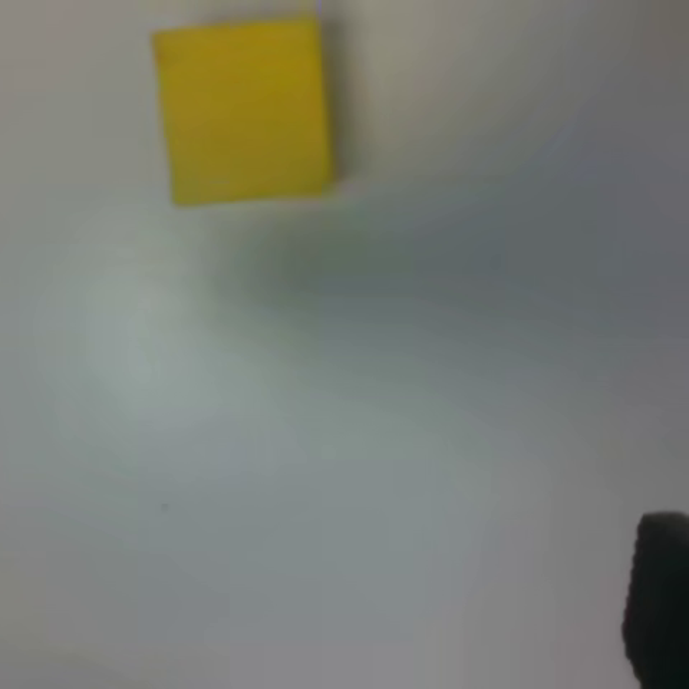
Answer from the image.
[request] I need the offset from my fingertips to the cube along my own left/right, up/down and forward/back axes. I need it in centimetres.
[reply] 0.0 cm left, 4.7 cm up, 12.5 cm forward.
